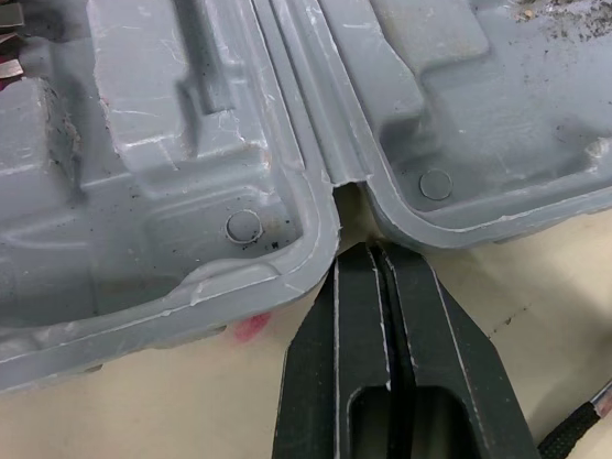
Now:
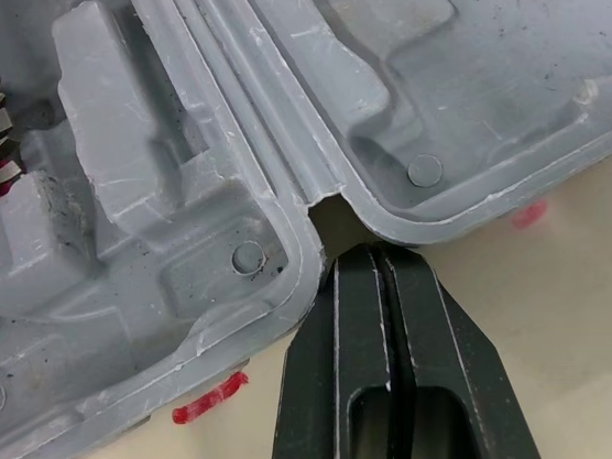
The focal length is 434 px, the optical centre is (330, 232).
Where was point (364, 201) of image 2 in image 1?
moved
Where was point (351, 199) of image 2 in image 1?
moved
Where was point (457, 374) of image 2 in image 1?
on the gripper
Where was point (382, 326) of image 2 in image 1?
on the gripper
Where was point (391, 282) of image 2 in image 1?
on the gripper
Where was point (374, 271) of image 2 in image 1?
on the gripper
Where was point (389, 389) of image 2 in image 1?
on the gripper
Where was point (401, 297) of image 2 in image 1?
on the gripper
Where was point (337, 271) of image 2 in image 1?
on the gripper
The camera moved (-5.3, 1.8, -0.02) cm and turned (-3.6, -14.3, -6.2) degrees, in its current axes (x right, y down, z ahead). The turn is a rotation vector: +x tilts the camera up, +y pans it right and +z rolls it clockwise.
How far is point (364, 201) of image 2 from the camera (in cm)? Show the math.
Same point in image 1: it moved, so can't triangulate
Depth by eye ≈ 8.1 cm
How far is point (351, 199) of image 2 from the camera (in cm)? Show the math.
Same point in image 1: it moved, so can't triangulate
Depth by eye ≈ 8.2 cm
